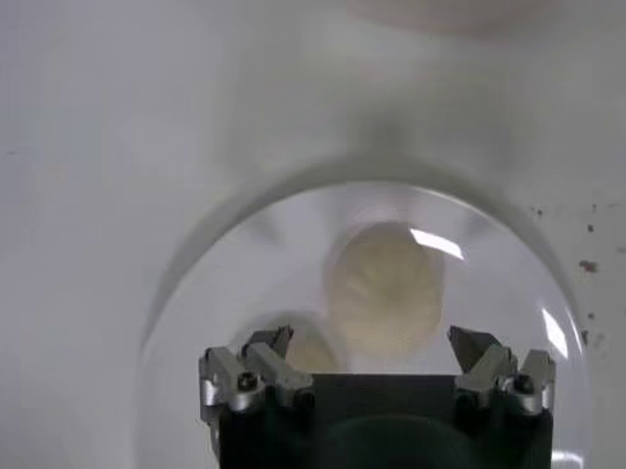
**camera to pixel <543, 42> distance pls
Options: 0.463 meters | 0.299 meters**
0.299 meters

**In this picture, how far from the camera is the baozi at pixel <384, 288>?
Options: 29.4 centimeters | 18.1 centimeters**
29.4 centimeters

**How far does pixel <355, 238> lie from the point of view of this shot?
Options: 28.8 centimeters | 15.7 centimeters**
28.8 centimeters

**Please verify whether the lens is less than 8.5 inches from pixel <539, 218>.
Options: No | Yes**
No

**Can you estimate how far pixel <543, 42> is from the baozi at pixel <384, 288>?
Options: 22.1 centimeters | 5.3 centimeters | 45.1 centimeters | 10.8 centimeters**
22.1 centimeters

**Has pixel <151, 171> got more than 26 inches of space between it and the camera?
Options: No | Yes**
No

